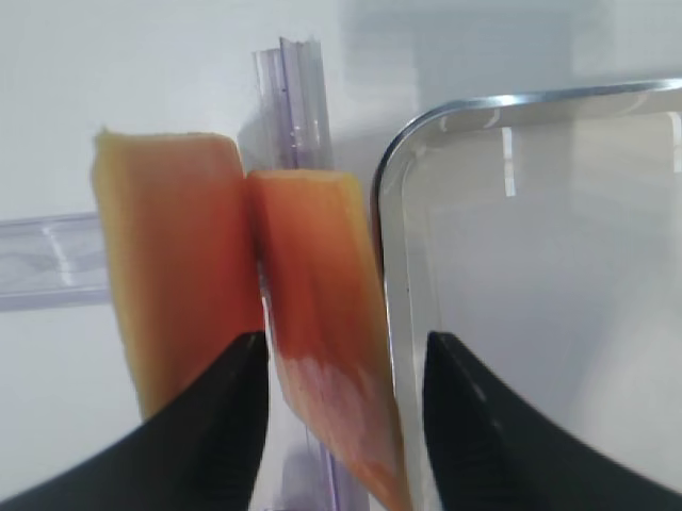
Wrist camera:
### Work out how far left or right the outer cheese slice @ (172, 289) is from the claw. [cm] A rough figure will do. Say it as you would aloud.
left by four centimetres

